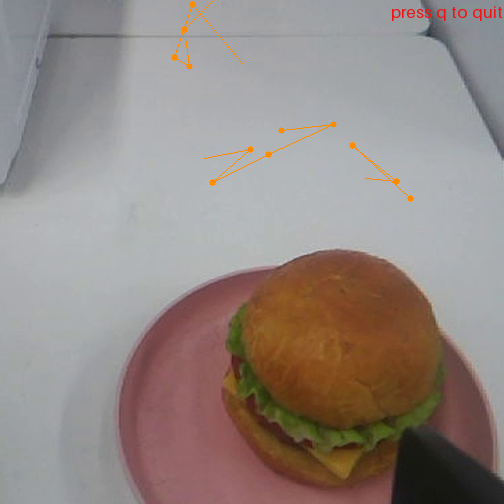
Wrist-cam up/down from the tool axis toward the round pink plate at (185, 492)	down
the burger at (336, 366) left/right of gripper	right
